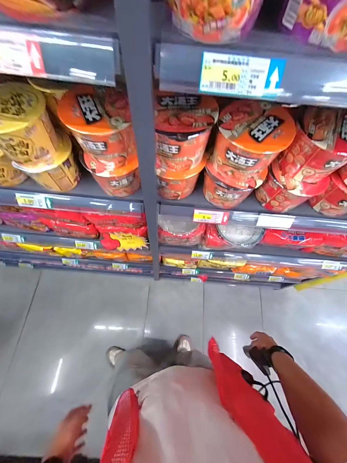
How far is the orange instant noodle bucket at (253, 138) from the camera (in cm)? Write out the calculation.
Edge pixels: (252, 100), (252, 187)
Physical size ~ 18.1 cm
Apparent size = 187 - 100 = 87 px
Focal length ~ 200 px
Depth = focal length * physical size / apparent size = 200 * 18.1 / 87 = 41.6 cm
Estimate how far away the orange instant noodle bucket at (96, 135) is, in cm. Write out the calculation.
Edge pixels: (96, 87), (96, 173)
Physical size ~ 17.8 cm
Apparent size = 173 - 87 = 86 px
Depth = focal length * physical size / apparent size = 200 * 17.8 / 86 = 41.4 cm
